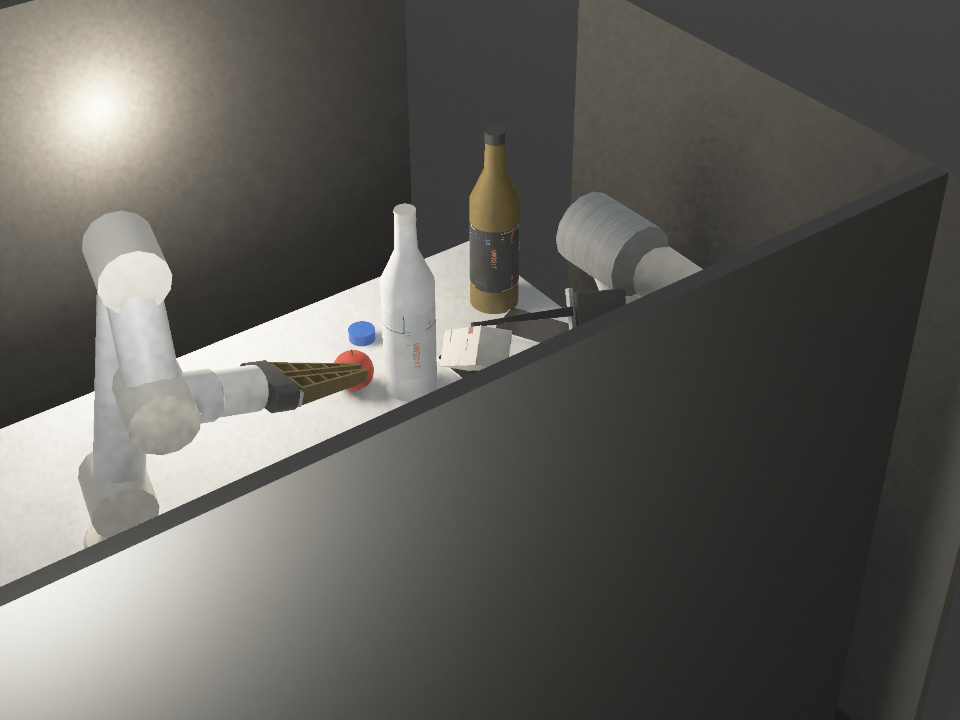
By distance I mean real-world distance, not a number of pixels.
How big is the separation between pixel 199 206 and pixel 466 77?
2.060 m

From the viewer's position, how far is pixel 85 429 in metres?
2.187

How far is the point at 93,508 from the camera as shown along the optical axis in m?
1.874

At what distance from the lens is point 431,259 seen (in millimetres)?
2527

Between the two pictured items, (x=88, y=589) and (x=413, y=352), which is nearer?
(x=88, y=589)

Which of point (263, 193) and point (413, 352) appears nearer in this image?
point (413, 352)

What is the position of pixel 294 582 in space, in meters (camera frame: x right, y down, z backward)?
(-0.164, 0.197, -1.374)

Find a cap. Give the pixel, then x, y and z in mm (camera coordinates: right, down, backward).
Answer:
(361,333), at (-178, -40, -2336)

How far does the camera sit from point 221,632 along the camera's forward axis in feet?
4.424

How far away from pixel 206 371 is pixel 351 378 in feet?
0.676

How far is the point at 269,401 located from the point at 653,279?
19.59 inches

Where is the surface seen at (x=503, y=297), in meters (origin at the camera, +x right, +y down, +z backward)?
(0.036, -0.096, -2.390)

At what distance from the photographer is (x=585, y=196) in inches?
77.25

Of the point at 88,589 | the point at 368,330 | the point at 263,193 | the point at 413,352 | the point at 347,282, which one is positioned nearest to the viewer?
the point at 88,589

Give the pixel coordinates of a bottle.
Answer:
(408, 314)

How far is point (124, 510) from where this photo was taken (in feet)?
6.196

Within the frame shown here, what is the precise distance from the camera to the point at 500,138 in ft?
7.368

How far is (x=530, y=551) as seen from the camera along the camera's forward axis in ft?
5.151

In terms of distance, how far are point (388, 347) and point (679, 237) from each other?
0.559m
